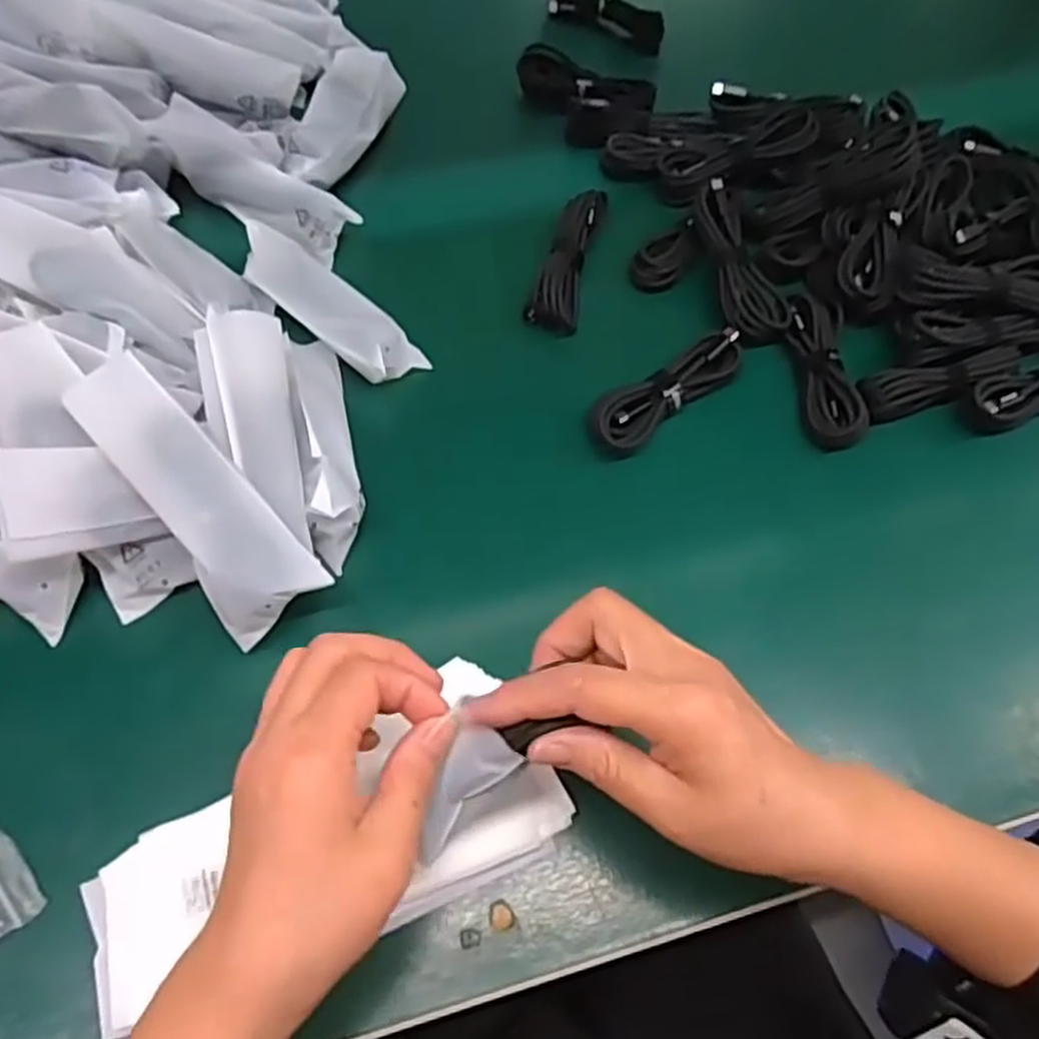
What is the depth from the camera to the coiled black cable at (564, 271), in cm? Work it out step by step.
Edges: (588, 190), (551, 332)
Physical size across the line of sight ~ 9.9 cm
Size in pixels = sqrt((588 - 551)**2 + (332 - 190)**2) = 147 px
Focal length ~ 790 px
Depth = focal length * physical size / size in pixels = 790 * 9.9 / 147 = 53.2 cm
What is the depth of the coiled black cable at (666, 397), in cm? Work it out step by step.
Edges: (591, 436), (741, 351)
Physical size across the line of sight ~ 10.5 cm
Size in pixels = sqrt((741 - 591)**2 + (436 - 351)**2) = 172 px
Depth = focal length * physical size / size in pixels = 790 * 10.5 / 172 = 48.2 cm
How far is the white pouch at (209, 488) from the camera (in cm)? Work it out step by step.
Edges: (93, 370), (283, 608)
Physical size across the line of sight ~ 15.4 cm
Size in pixels = sqrt((283 - 93)**2 + (608 - 370)**2) = 305 px
Depth = focal length * physical size / size in pixels = 790 * 15.4 / 305 = 39.9 cm
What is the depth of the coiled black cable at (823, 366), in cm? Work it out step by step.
Edges: (789, 295), (847, 448)
Physical size across the line of sight ~ 10.2 cm
Size in pixels = sqrt((847 - 789)**2 + (448 - 295)**2) = 164 px
Depth = focal length * physical size / size in pixels = 790 * 10.2 / 164 = 49.1 cm
